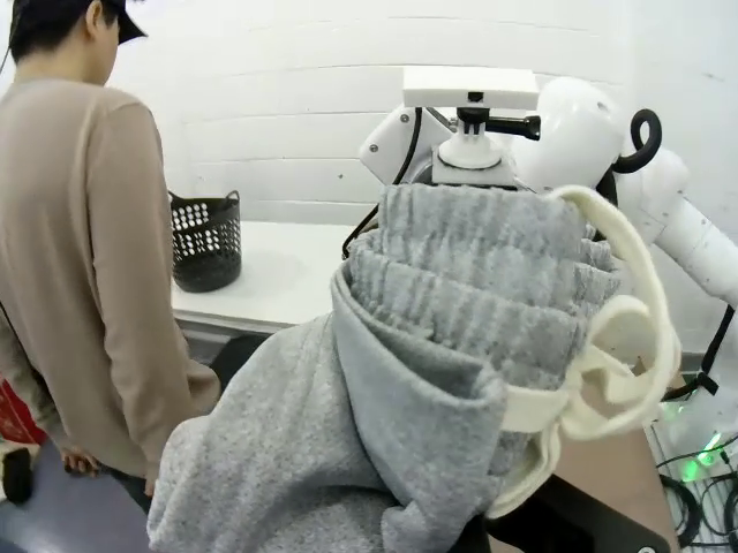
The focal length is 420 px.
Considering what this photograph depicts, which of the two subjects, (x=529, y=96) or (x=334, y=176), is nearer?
(x=529, y=96)

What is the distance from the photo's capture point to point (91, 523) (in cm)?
114.7

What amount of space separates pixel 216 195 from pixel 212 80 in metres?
0.549

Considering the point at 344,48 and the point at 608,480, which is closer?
the point at 608,480

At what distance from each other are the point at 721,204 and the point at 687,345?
838 mm

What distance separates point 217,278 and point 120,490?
3.517 feet

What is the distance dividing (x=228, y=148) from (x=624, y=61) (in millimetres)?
1771

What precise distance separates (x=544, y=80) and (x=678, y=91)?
630 mm

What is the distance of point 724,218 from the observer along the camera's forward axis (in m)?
1.458

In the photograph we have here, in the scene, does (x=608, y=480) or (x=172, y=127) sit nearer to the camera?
(x=608, y=480)

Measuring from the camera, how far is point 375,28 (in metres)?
1.467

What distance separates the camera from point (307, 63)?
1.562 m

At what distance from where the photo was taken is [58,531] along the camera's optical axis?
3.544ft

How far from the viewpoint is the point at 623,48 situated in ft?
4.247

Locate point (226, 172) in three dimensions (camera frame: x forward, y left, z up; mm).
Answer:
(1818, 654, 508)

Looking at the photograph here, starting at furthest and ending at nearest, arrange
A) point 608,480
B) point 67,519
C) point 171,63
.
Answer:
1. point 171,63
2. point 67,519
3. point 608,480

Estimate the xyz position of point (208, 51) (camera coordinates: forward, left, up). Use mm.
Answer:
(1569, 711, 1028)

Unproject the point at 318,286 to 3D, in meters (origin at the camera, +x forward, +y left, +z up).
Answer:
(1.042, 0.122, -0.011)

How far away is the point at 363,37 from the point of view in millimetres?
1490

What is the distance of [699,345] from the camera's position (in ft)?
5.977

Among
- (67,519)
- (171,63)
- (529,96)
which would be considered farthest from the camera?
(171,63)

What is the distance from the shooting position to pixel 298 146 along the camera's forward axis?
1.719 meters

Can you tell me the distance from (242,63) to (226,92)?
0.150 meters
